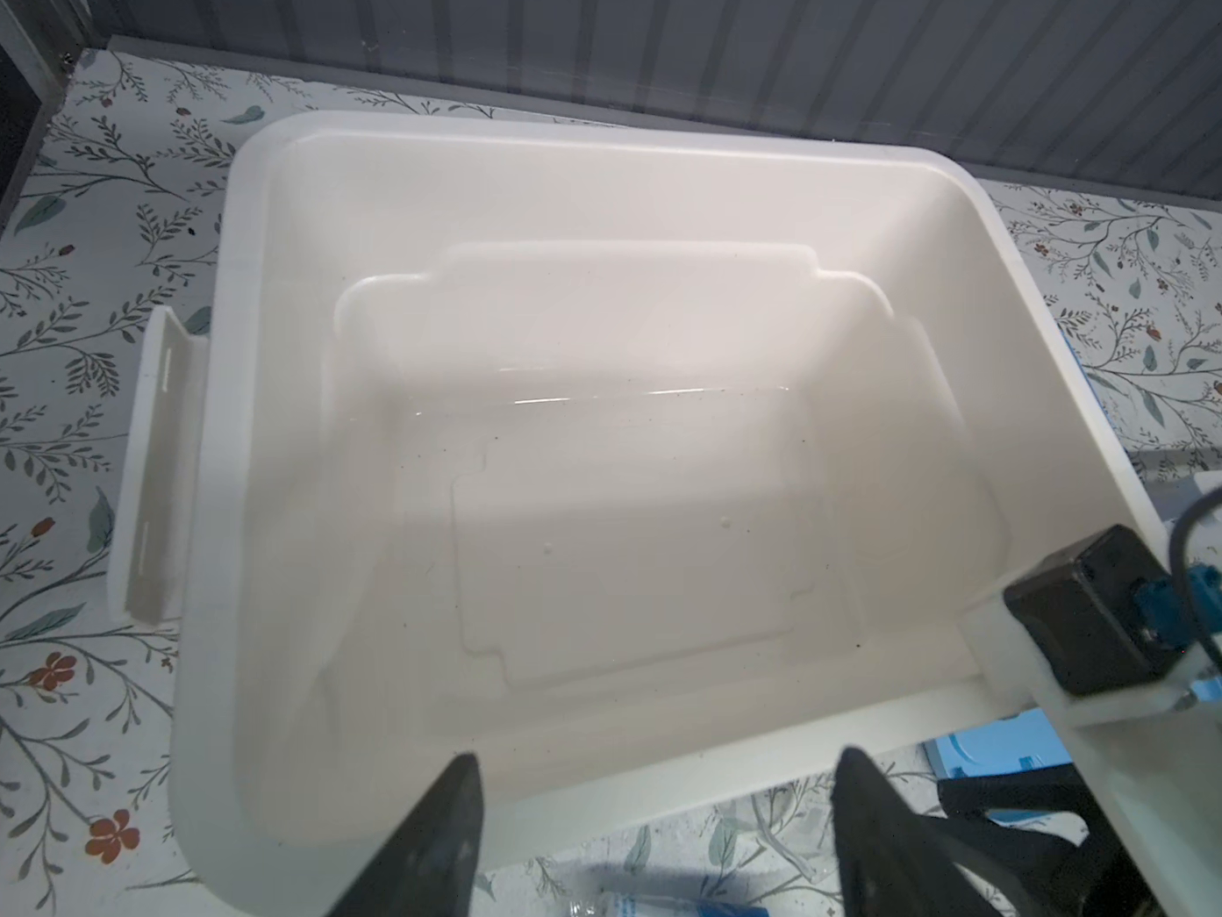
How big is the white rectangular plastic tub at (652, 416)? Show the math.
Physical span ≈ 34.4 cm
Edges: (114, 568), (1046, 312)
Span in the image = √((1046 - 114)² + (568 - 312)²) = 967 px
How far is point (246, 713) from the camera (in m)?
0.152
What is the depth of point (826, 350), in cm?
39.7
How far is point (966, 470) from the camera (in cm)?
29.9
